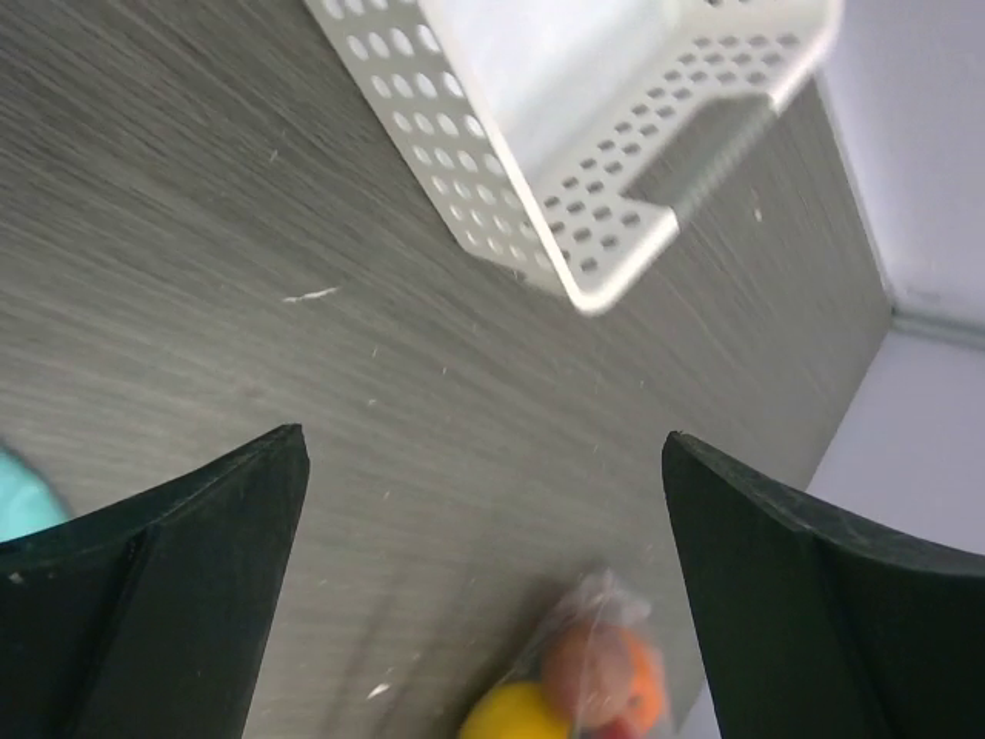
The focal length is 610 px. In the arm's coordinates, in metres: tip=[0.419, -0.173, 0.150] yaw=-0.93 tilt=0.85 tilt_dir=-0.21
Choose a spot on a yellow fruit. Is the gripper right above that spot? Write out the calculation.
Yellow fruit: at (514, 712)
Spot straight below the gripper: (270, 322)
Error right in the picture ≈ 0.113 m
Error up in the picture ≈ -0.273 m
Picture right, in the arm's axes = (cos(yaw), sin(yaw)) = (cos(-0.93), sin(-0.93)) = (0.598, -0.802)
Picture up, in the arm's axes = (-sin(yaw), cos(yaw)) = (0.802, 0.598)
Move = error right · picture right + error up · picture up = 0.113 · (0.598, -0.802) + (-0.273) · (0.802, 0.598) = (-0.151, -0.254) m
Target = tip + move = (0.419, -0.173) + (-0.151, -0.254) = (0.268, -0.427) m
Distance to move = √((-0.151)² + (-0.254)²) = 0.295 m
Lined up (within 0.02 m)? 0.295 ≥ 0.02, so no
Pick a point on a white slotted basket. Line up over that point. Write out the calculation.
White slotted basket: at (531, 111)
Spot straight below the gripper: (270, 322)
Error right in the picture ≈ 0.134 m
Error up in the picture ≈ 0.083 m
Picture right, in the arm's axes = (cos(yaw), sin(yaw)) = (cos(-0.93), sin(-0.93)) = (0.598, -0.802)
Picture up, in the arm's axes = (-sin(yaw), cos(yaw)) = (0.802, 0.598)
Move = error right · picture right + error up · picture up = 0.134 · (0.598, -0.802) + 0.083 · (0.802, 0.598) = (0.147, -0.058) m
Target = tip + move = (0.419, -0.173) + (0.147, -0.058) = (0.566, -0.231) m
Distance to move = √(0.147² + (-0.058)²) = 0.158 m
Already lined up (within 0.02 m)? 0.158 ≥ 0.02, so no
